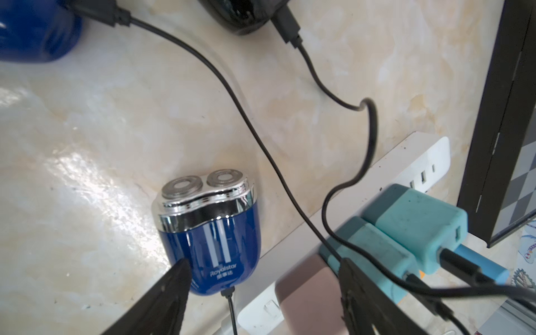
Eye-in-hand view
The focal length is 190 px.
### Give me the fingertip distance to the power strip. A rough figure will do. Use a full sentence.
Measured at the fingertips, my distance to the power strip is 15 cm.

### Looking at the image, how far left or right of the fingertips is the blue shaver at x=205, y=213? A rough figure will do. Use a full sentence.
To line the gripper up with the blue shaver, it needs to move 3 cm left.

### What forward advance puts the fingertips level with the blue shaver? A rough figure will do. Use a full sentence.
The fingertips would draw level with the blue shaver after a forward move of 1 cm.

